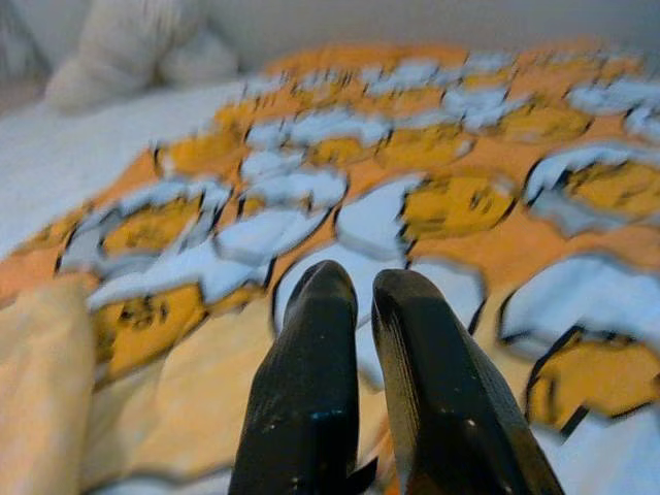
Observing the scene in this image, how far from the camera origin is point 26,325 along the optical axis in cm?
30.6

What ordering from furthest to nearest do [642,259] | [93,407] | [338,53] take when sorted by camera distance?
[338,53] > [642,259] > [93,407]

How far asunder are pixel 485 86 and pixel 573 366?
2.053ft

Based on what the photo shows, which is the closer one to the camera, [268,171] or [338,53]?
[268,171]

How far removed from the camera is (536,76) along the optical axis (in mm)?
751

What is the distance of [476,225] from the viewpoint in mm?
402

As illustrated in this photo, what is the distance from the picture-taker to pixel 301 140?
65.4 centimetres

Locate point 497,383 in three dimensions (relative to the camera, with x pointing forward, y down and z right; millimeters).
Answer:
(66, 22, 26)

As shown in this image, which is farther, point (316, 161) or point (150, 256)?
point (316, 161)

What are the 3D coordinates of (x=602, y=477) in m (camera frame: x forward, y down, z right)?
(0.209, 0.116, 0.137)

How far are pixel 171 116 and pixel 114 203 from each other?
39.9 centimetres

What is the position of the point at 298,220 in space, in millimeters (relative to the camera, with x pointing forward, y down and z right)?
(460, -27, -34)

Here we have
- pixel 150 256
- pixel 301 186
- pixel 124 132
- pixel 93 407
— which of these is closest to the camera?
pixel 93 407

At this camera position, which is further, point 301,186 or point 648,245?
point 301,186

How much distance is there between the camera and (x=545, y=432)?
0.756ft

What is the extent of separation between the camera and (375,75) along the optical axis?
34.62 inches

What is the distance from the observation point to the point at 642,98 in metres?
0.601

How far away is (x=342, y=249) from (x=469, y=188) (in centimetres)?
16.8

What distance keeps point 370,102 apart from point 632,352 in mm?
604

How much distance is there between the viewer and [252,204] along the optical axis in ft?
1.653

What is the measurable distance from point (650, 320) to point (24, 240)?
0.644m

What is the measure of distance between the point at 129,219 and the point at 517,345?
454 millimetres

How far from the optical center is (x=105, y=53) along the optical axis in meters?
1.013
